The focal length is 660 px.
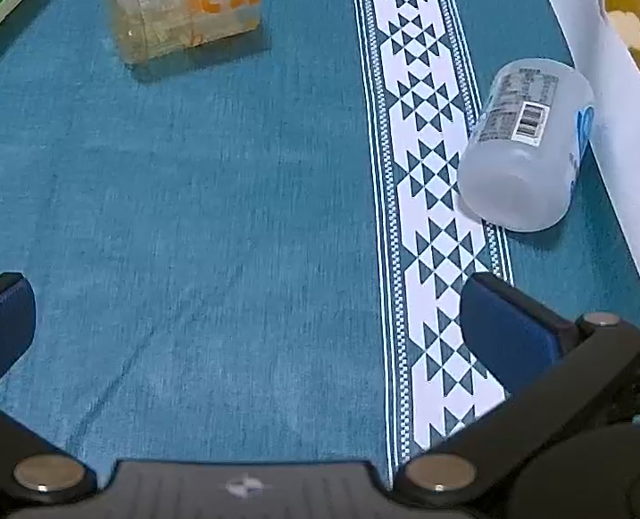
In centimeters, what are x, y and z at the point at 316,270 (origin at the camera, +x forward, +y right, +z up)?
(32.5, -0.2, -0.5)

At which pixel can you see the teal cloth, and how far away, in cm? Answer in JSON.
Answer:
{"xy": [144, 199], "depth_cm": 32.7}

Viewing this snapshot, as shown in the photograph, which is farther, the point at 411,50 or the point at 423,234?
the point at 411,50

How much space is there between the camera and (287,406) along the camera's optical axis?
295 millimetres

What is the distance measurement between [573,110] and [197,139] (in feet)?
0.65

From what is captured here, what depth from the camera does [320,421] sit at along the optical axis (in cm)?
29.4

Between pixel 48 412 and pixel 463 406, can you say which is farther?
pixel 463 406

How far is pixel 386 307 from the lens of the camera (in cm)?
32.2

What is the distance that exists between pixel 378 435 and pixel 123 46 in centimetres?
24.4

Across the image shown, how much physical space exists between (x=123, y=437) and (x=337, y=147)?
18.7 cm

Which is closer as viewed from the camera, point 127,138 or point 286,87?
point 127,138

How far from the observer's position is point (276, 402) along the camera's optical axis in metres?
0.29

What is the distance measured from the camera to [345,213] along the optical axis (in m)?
0.34

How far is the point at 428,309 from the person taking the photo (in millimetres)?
325

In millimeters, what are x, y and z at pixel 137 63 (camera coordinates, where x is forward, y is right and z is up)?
(348, -101, 108)

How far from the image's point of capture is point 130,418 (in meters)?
0.28

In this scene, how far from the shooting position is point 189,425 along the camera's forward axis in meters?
0.28

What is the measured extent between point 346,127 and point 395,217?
0.06m
